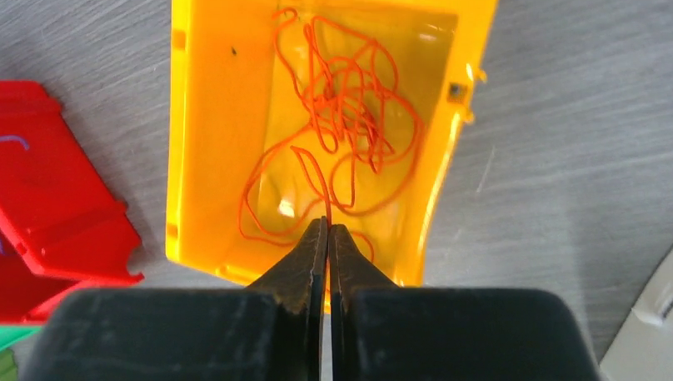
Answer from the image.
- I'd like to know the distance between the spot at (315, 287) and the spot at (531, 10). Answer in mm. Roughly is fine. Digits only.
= 174
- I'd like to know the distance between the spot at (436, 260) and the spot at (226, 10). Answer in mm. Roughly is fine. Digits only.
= 180
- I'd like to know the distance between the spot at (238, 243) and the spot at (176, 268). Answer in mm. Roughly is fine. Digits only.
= 95
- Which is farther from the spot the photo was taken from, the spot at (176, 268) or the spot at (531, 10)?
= spot at (176, 268)
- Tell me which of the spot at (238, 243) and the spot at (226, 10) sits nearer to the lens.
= spot at (226, 10)
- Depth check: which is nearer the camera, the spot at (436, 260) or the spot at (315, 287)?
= spot at (315, 287)
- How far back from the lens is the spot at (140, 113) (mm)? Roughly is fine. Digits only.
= 255
